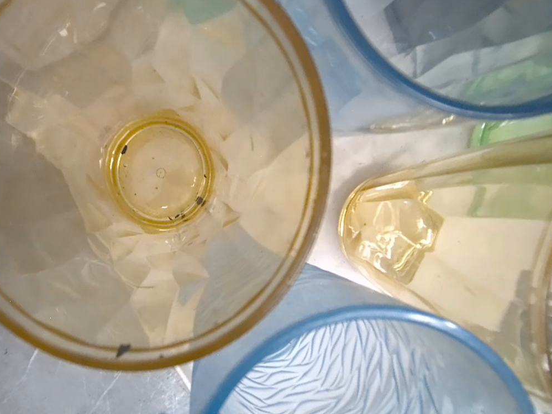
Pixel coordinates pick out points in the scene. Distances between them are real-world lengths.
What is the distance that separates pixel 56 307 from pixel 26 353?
172mm

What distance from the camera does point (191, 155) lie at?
0.206 m

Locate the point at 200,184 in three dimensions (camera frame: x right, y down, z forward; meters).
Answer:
(-0.045, -0.012, 0.209)

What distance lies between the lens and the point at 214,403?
0.085 metres

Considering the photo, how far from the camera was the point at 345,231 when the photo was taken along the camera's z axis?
0.230 m

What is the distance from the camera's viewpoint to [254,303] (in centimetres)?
8.1

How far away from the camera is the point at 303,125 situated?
8.2 centimetres

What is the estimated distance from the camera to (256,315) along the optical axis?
81 mm

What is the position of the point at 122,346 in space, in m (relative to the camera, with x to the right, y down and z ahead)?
(-0.033, 0.029, 0.075)

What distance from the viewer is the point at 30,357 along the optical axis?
195 mm

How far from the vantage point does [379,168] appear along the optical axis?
0.772 ft

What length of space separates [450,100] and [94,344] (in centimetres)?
8.8

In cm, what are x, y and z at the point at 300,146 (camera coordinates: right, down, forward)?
(0.4, -1.2, 8.3)

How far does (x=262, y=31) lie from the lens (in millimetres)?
78
